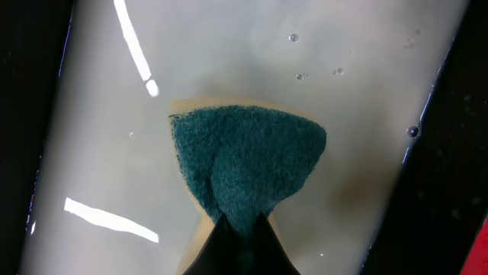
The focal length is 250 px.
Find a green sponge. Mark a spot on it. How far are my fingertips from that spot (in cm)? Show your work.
Where the fingertips would meet: at (241, 225), depth ≈ 9.5 cm
Green sponge: at (249, 147), depth ≈ 9.8 cm
Forward = object depth - fingertip depth = 9.8 - 9.5 = 0.3 cm
Right of the fingertips ≈ 0.3 cm
Down from the fingertips ≈ -3.0 cm
Total distance = sqrt(forward^2 + right^2 + down^2) = sqrt(0.3^2 + 0.3^2 + (-3.0)^2) = 3.0 cm
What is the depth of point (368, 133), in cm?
12.3
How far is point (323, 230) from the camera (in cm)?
13.0
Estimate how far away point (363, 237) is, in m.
0.131
